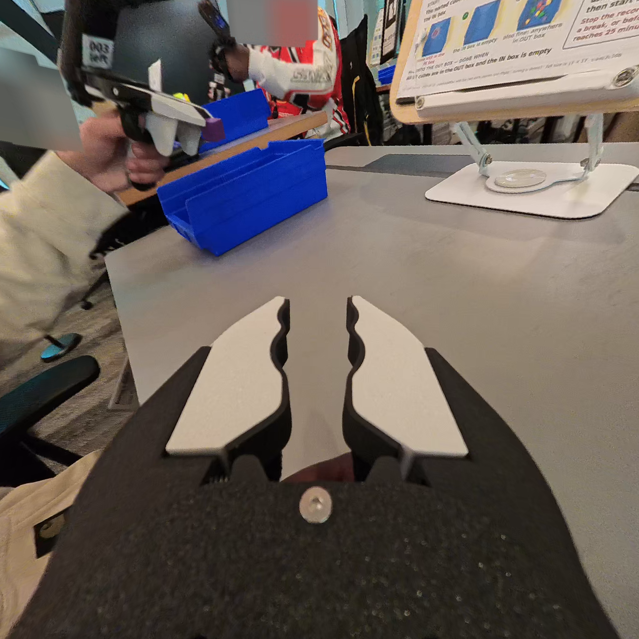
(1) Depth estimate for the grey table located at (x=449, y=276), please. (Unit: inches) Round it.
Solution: Depth: 12 in.
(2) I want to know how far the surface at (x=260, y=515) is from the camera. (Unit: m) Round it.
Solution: Roughly 0.05 m.
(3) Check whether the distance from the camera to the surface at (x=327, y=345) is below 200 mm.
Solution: No.
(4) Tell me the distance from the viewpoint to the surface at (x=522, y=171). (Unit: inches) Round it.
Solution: About 16 in.
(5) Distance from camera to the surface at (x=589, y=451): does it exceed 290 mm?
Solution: No.
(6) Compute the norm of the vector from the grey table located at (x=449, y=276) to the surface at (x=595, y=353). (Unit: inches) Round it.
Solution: Looks like 5 in.
